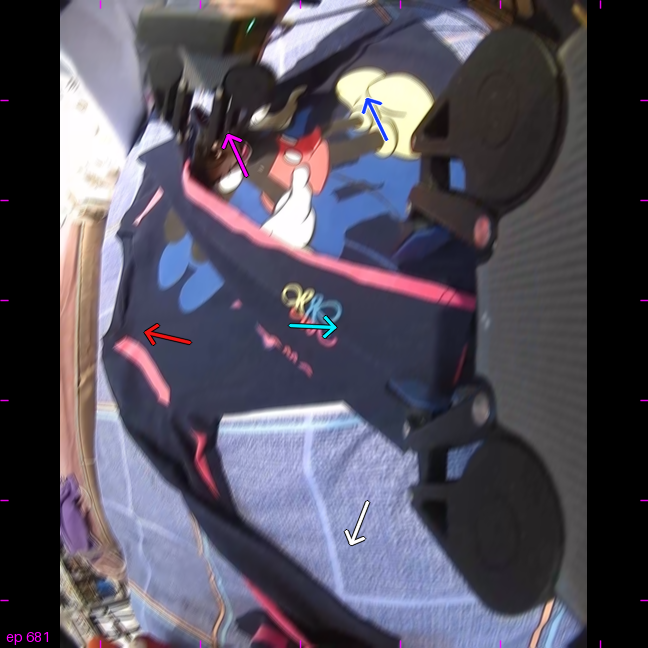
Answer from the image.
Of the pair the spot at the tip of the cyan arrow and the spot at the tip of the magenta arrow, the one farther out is the spot at the tip of the magenta arrow.
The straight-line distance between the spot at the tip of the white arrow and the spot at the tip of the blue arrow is 0.349 meters.
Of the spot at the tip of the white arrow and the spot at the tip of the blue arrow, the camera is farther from the spot at the tip of the blue arrow.
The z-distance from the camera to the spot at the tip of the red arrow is 0.307 meters.
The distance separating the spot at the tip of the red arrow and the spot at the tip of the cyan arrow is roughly 0.247 meters.
